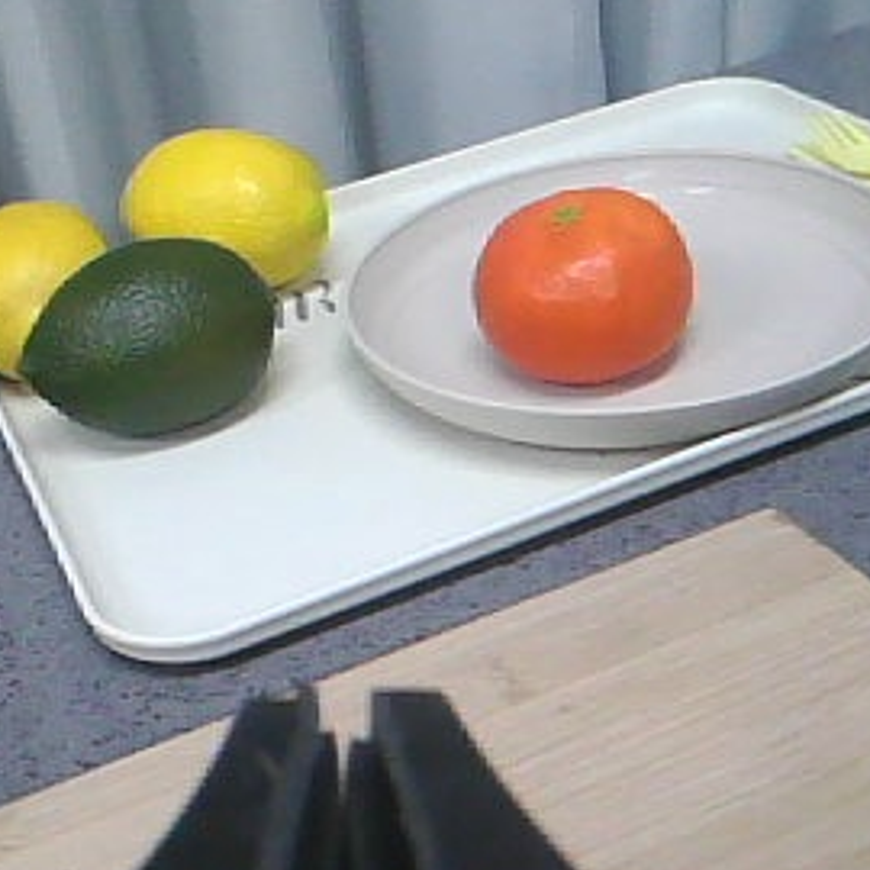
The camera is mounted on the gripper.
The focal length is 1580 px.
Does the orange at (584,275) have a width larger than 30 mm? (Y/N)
Y
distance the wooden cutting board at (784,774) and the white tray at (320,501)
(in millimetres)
183 mm
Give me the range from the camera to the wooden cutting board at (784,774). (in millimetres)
360 mm
